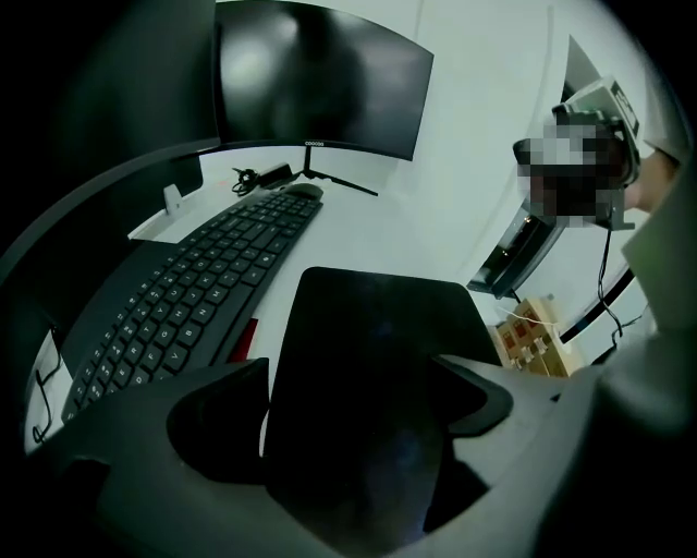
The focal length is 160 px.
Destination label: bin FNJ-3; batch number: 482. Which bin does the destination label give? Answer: The destination label gives bin FNJ-3.
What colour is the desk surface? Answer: The desk surface is white.
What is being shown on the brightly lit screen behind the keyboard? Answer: The screen behind the keyboard isn't lit; it looks dark and only shows reflections.
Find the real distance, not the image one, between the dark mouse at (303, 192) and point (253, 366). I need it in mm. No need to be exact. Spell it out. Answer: three hundred four millimetres
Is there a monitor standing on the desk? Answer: Yes, a monitor is standing on the desk.
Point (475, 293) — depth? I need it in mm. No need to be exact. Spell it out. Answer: one thousand two hundred two millimetres
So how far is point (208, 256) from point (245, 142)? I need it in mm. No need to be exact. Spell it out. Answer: three hundred millimetres
